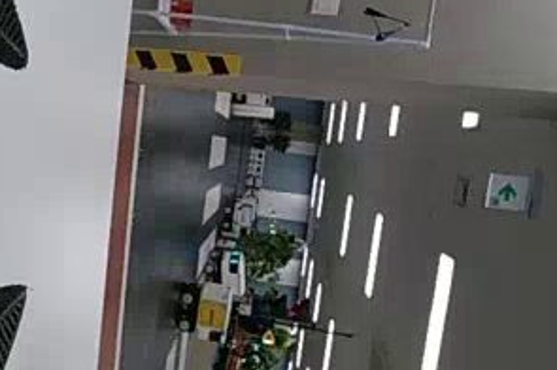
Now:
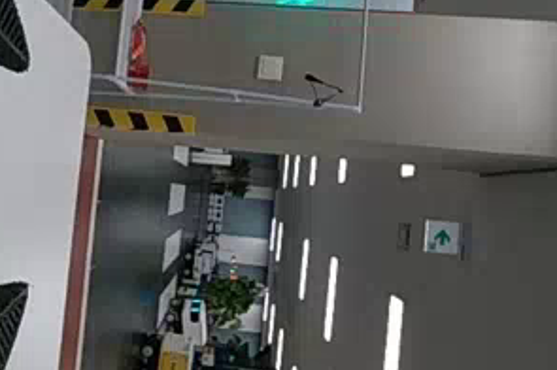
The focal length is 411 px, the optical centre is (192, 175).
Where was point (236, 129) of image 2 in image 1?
[286, 70]
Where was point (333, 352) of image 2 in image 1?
[373, 308]
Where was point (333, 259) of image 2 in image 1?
[378, 216]
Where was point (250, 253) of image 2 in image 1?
[290, 209]
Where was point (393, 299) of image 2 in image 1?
[443, 258]
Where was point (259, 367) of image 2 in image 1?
[296, 318]
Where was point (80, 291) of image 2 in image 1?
[122, 238]
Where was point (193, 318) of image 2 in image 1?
[232, 269]
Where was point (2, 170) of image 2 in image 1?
[34, 58]
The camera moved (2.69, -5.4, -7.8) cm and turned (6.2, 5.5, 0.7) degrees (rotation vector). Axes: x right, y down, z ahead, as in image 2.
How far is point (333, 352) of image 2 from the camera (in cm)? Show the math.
In image 1: (373, 308)
Lens distortion: small
With the camera's turn undone = (373, 308) rotated by (-6.2, -5.5, -0.7) degrees = (336, 351)
Parallax in x = 336 − 333 = 3 px, too small to triangulate
Estimated depth ≈ 578.1 cm
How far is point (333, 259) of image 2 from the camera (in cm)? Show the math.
In image 1: (378, 216)
Lens distortion: small
With the camera's turn undone = (378, 216) rotated by (-6.2, -5.5, -0.7) degrees = (336, 257)
Parallax in x = 336 − 333 = 3 px, too small to triangulate
Estimated depth ≈ 631.9 cm
